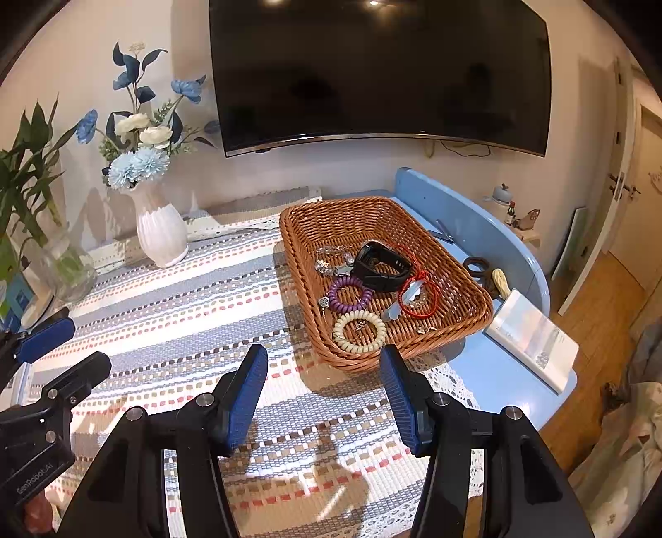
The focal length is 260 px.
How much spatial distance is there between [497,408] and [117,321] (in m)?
0.54

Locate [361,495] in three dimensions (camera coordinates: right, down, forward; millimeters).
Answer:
(30, 178, 157)

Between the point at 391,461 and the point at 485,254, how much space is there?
1.099 ft

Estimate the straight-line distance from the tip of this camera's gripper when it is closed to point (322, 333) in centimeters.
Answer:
8.4

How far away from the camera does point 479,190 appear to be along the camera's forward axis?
70.0cm

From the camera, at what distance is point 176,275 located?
391 mm

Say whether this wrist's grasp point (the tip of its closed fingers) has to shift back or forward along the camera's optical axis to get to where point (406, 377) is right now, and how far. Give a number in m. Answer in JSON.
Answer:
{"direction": "back", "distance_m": 0.039}

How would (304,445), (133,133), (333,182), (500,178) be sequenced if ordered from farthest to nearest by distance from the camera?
(500,178), (333,182), (133,133), (304,445)

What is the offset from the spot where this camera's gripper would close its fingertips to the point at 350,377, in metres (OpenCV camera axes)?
(0.024, 0.061, 0.120)

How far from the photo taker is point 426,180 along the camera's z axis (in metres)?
0.46

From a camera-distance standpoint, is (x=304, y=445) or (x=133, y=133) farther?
(x=133, y=133)

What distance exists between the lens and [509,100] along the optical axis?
40.3 centimetres

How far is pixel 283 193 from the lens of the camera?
52.5cm

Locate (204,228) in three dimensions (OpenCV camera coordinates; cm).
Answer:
(-25.0, -11.1, 47.3)

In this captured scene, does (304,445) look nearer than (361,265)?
Yes

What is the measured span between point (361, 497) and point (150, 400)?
0.814ft

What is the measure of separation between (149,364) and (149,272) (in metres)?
0.22

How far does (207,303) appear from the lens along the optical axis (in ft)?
1.11

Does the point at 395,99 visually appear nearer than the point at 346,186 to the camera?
Yes

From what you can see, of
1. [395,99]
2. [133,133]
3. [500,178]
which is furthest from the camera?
[500,178]

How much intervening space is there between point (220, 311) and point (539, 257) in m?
1.39

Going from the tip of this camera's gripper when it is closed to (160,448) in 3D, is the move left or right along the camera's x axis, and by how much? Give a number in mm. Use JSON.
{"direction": "left", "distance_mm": 57}

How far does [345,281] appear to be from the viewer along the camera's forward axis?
0.32 meters

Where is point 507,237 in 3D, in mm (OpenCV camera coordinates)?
(267, -67, 303)

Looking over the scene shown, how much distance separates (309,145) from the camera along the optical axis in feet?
1.60

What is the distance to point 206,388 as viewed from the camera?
241mm

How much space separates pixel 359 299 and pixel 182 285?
0.28 meters
